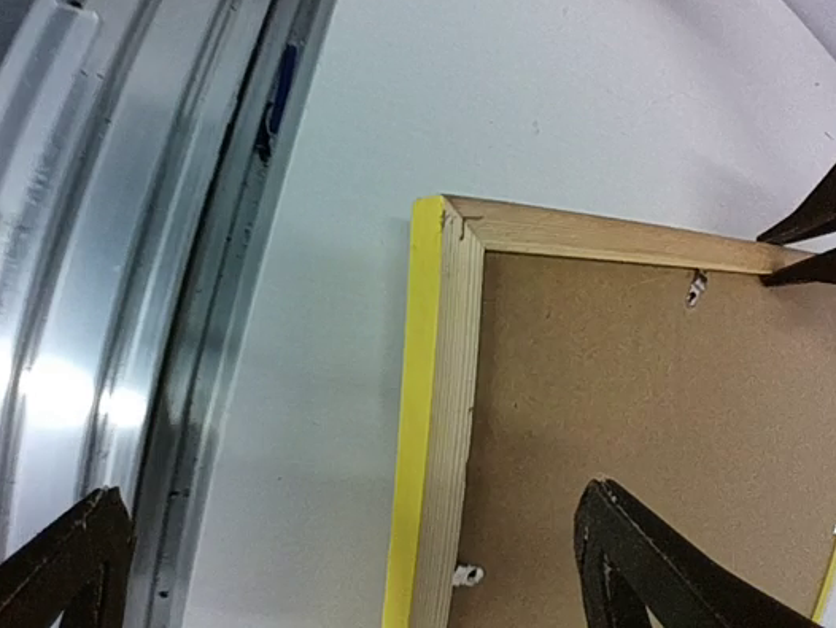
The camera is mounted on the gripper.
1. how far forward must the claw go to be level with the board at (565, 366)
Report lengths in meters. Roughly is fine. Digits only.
0.09
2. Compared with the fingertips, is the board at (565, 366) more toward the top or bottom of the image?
top
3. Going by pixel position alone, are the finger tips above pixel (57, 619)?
yes
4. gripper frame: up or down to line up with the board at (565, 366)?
down
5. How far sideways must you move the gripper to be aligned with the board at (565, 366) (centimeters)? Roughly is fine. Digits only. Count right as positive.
8
